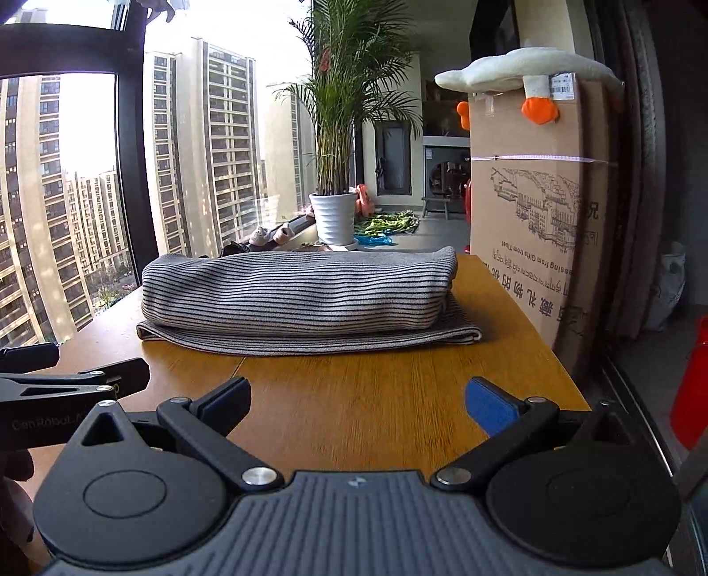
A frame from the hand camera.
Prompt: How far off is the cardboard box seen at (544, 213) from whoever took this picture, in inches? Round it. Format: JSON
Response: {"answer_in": 26}

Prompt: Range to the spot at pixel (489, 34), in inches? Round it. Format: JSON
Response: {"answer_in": 106}

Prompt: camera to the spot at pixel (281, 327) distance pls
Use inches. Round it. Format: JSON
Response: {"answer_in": 10}

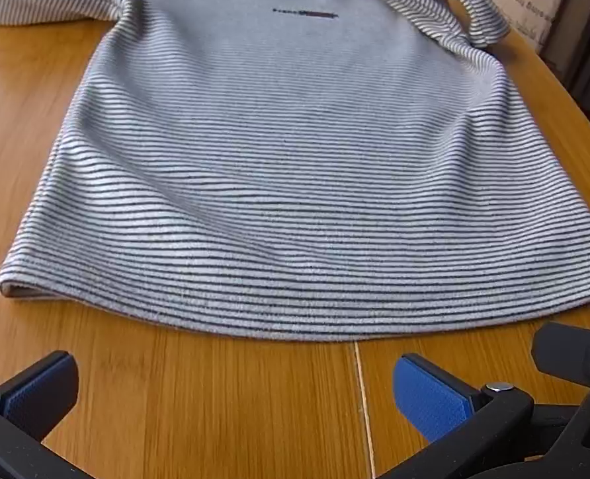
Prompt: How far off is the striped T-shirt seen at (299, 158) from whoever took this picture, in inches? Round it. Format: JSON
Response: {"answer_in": 11}

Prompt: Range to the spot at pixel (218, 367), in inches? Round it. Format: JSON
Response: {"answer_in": 8}

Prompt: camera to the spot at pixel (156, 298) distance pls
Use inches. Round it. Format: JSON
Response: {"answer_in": 8}

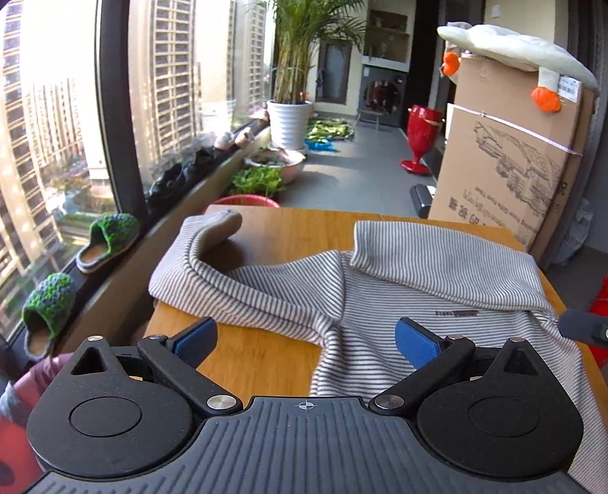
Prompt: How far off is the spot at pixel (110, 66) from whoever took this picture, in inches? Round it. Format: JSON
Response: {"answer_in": 21}

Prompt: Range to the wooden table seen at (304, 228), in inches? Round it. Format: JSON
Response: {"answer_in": 15}

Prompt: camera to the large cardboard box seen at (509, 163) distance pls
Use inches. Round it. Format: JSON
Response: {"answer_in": 26}

